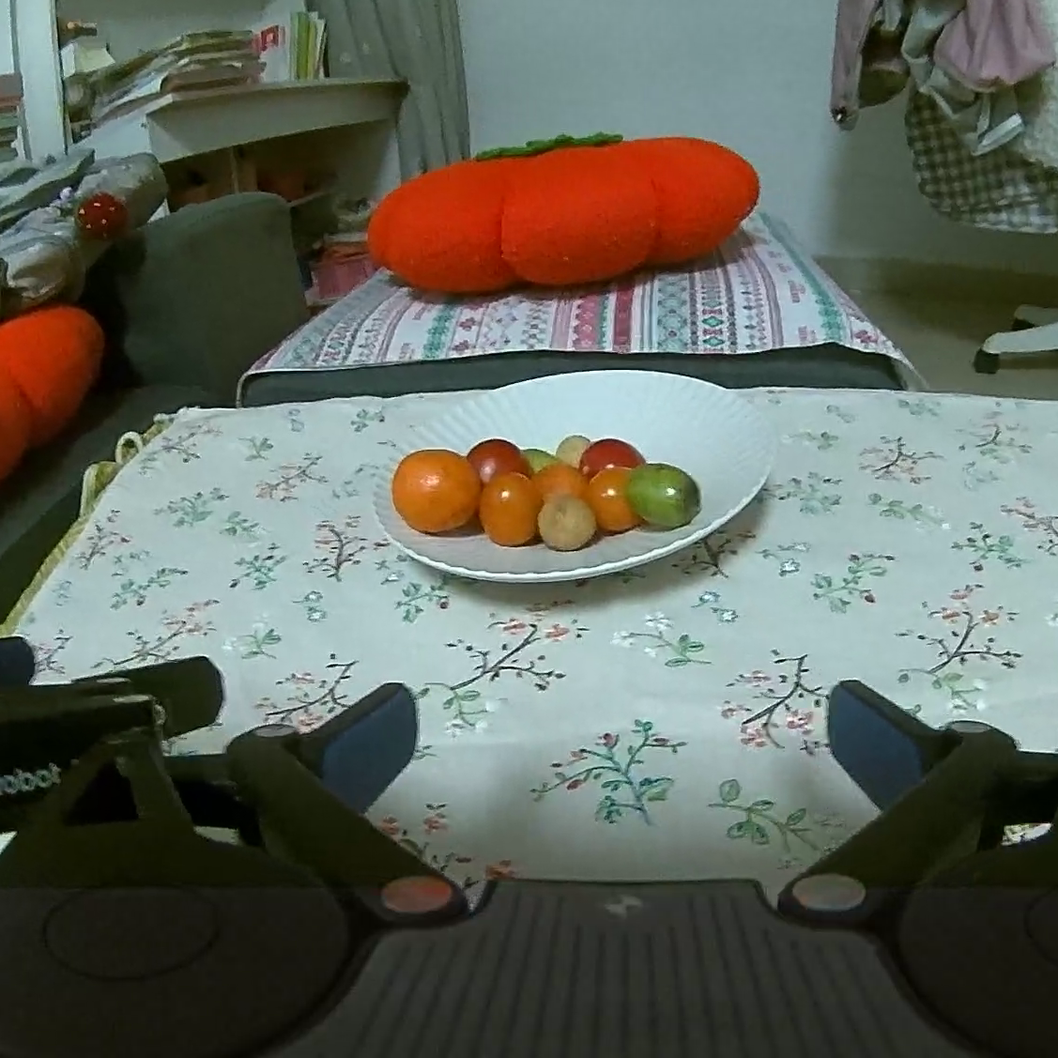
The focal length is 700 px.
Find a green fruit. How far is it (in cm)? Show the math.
Pixel: (663, 496)
Endpoints: (625, 497), (699, 497)
Span in the image = 699 - 625 = 74 px
Real span ≈ 3.4 cm
Depth = focal length * real span / span in the image = 700 * 3.4 / 74 = 32.2 cm
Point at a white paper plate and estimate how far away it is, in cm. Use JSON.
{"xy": [703, 425], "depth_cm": 39.7}
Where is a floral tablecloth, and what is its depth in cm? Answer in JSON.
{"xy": [1004, 566], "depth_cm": 32.0}
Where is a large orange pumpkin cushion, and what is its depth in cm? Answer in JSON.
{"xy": [562, 209], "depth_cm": 48.8}
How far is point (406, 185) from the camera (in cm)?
57.7
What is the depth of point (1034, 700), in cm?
24.5
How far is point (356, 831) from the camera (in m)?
0.066
